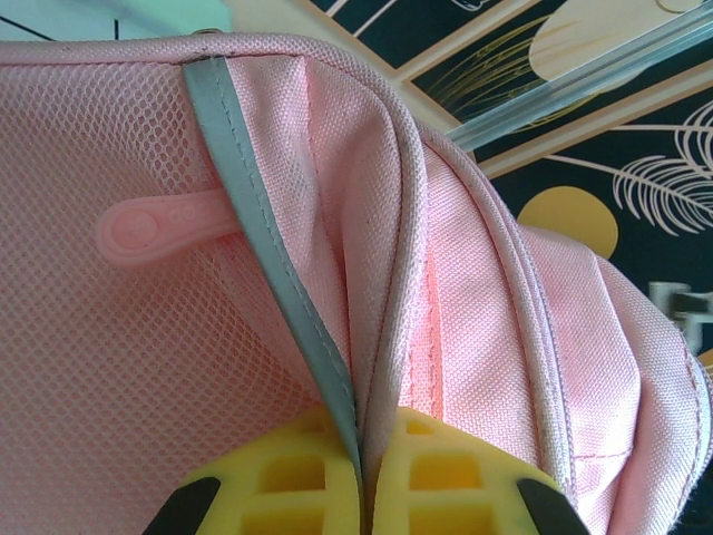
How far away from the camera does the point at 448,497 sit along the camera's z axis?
2.34 inches

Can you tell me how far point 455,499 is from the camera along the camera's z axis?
0.06 metres

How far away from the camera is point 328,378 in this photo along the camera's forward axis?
0.239 feet

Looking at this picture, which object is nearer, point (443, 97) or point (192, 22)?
point (192, 22)

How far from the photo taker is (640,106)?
747 mm

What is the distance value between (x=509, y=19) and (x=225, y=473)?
2.434ft

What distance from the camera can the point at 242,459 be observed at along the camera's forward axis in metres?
0.07

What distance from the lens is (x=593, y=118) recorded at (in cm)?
79.1

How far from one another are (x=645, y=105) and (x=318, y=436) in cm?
88.9

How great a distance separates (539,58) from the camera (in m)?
0.74

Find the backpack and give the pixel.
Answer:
(468, 334)

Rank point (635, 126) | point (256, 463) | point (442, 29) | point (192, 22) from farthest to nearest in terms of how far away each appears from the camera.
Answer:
point (635, 126), point (442, 29), point (192, 22), point (256, 463)

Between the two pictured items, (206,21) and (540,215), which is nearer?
(206,21)

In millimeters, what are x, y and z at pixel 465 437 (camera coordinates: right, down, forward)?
(19, 29, 77)

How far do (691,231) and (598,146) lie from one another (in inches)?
8.17

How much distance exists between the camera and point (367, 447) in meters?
0.07

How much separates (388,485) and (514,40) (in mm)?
777

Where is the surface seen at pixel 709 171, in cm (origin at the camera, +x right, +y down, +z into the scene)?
(55.5, -15.5, 68.2)
